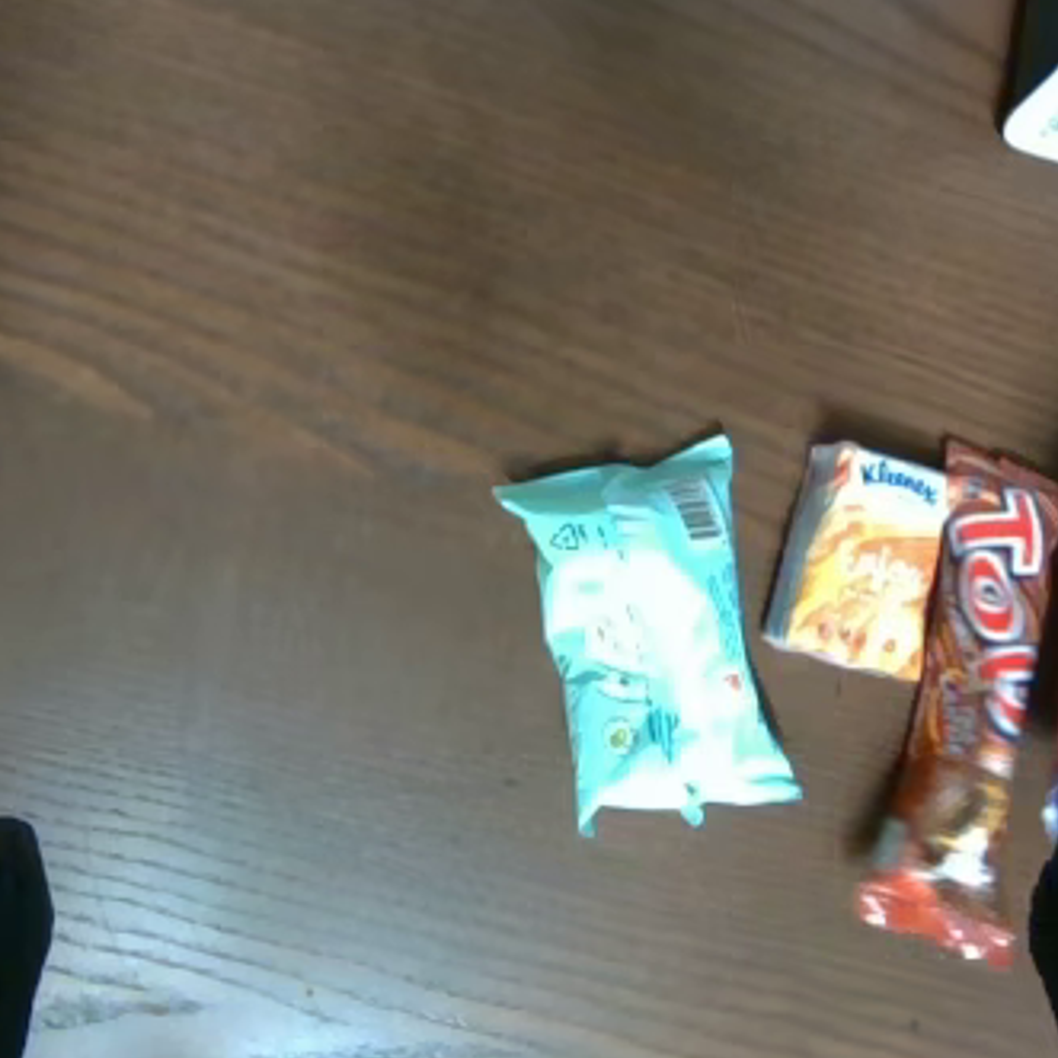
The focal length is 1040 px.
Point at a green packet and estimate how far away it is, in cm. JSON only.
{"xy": [631, 525], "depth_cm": 33.9}
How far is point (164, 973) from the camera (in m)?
0.336
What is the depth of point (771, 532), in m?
0.380
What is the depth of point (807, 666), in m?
0.380
